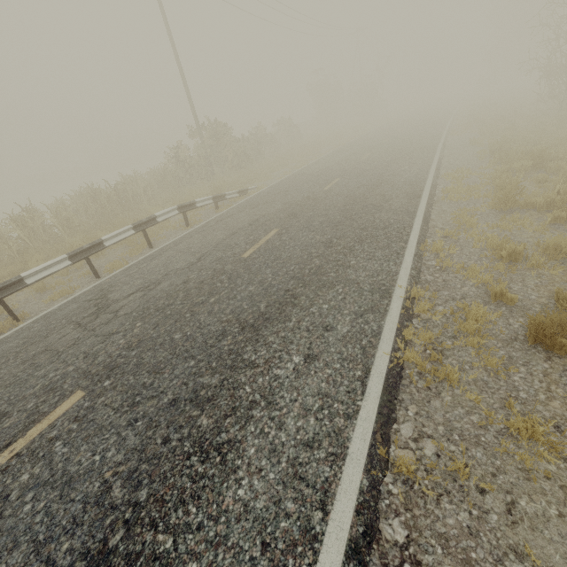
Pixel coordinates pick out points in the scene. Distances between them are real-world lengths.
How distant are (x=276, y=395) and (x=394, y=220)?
593 centimetres

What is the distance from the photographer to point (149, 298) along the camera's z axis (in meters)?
5.95

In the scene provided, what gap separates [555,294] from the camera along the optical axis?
412 centimetres

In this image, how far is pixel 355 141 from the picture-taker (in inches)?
918

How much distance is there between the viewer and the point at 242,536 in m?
2.31

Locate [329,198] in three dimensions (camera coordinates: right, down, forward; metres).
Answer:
(1.60, -2.97, 9.96)

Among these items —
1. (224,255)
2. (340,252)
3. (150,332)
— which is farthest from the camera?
(224,255)

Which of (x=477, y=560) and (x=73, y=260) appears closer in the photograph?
(x=477, y=560)

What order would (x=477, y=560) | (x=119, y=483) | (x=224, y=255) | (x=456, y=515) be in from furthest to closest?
(x=224, y=255) → (x=119, y=483) → (x=456, y=515) → (x=477, y=560)

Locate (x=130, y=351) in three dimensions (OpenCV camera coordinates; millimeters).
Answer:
(-2424, 1075, 4496)

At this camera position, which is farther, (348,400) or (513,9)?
(513,9)

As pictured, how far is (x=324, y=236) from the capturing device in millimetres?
7168

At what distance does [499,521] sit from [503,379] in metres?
1.55

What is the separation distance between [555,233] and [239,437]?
288 inches

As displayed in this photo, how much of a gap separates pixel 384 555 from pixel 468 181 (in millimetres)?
11119

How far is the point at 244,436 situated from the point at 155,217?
8.24 metres

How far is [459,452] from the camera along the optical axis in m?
2.74

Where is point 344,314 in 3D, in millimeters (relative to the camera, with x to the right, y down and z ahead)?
(962, 499, 4496)

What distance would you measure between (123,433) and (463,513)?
3449 millimetres

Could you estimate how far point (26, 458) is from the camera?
3.17 meters

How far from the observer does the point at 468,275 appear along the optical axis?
5.11 meters
